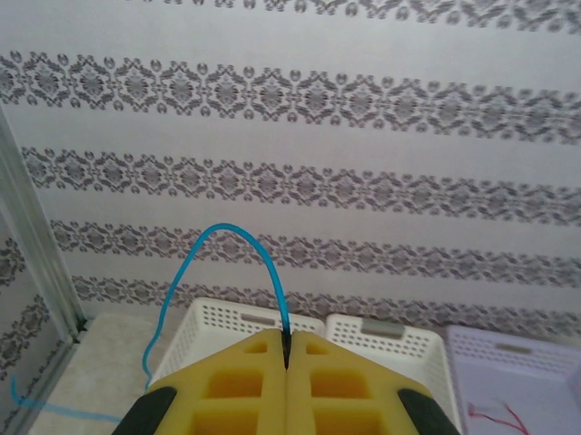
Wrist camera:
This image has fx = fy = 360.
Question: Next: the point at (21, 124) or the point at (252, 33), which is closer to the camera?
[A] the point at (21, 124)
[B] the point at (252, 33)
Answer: B

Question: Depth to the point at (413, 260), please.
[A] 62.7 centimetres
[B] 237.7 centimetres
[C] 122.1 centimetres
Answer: A

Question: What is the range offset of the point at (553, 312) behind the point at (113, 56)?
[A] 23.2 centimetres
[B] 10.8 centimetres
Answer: A

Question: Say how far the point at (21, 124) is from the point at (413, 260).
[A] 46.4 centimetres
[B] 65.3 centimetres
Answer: B

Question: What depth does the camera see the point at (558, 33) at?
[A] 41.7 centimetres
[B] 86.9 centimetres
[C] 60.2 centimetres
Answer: A

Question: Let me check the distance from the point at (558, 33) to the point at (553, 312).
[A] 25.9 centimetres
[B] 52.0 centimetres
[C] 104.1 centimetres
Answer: B

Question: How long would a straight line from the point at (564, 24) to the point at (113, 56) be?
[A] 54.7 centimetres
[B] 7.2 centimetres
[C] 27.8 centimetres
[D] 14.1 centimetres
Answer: A

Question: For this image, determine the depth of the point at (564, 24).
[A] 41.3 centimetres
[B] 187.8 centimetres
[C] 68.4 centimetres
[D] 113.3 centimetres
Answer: A

